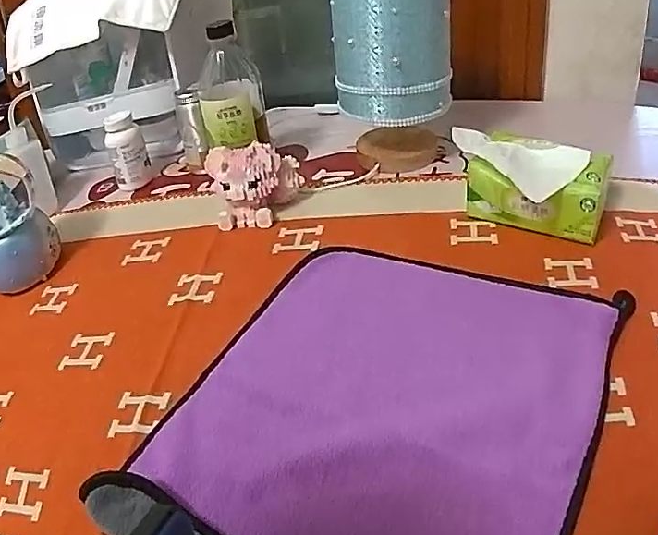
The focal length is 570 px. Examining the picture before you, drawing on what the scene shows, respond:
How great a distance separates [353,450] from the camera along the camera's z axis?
360 millimetres

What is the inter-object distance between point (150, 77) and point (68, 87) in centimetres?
14.3

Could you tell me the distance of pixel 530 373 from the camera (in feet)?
1.268

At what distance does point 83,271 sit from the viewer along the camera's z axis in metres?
0.593

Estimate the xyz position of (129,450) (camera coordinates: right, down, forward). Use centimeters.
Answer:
(-15.3, 13.0, 39.1)

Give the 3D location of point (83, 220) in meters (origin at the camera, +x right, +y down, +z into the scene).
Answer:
(-0.322, -0.069, 0.691)

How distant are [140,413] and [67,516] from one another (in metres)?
0.101

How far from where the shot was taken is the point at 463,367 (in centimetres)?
40.1

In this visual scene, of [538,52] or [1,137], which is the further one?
[538,52]

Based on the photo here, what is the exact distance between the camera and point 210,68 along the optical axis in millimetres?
608

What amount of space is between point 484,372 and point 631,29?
65.8cm

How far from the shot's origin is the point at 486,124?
29.70 inches

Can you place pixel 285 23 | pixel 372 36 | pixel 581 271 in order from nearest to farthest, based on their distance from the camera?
pixel 581 271 < pixel 372 36 < pixel 285 23

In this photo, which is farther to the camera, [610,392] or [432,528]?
[610,392]

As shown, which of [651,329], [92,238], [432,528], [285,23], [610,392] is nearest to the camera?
[432,528]

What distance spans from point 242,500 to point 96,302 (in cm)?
29.5

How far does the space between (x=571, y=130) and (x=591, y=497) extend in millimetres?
565

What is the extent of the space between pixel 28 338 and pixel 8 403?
8.5 cm

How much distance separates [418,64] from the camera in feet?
1.890

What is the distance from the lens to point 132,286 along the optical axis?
55.2 centimetres

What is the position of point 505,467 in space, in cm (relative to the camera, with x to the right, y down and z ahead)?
(11.0, 12.6, 33.0)

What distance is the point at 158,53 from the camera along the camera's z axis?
0.707 m

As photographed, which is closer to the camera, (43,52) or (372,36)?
(372,36)
